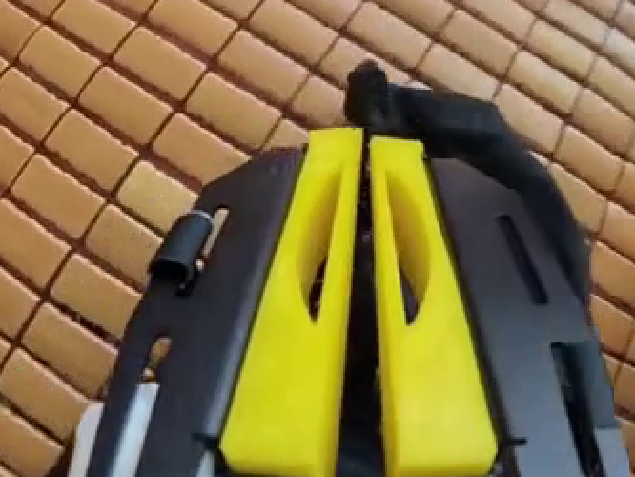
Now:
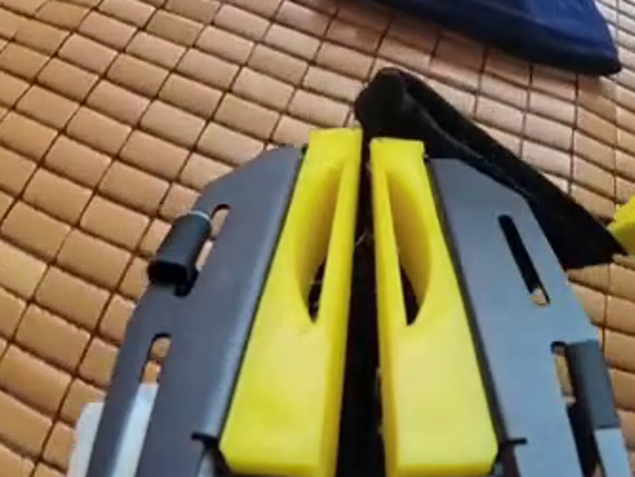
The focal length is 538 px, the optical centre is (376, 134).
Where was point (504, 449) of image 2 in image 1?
on the gripper
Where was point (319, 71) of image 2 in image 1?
[563, 1]
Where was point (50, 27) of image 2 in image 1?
out of view
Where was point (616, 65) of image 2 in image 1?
out of view
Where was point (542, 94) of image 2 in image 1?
out of view
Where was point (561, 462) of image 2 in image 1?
on the gripper
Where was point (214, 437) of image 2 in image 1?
on the gripper
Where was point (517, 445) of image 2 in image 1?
on the gripper
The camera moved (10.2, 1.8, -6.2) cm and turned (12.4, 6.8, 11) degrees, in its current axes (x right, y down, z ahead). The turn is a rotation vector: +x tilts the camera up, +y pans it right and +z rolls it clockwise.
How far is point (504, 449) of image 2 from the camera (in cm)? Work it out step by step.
In image 1: it moves with the camera, so can't triangulate
Depth ≈ 6.3 cm
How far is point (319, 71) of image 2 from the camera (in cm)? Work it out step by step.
In image 1: (563, 1)
Lens distortion: too large to triangulate
Depth ≈ 37.8 cm
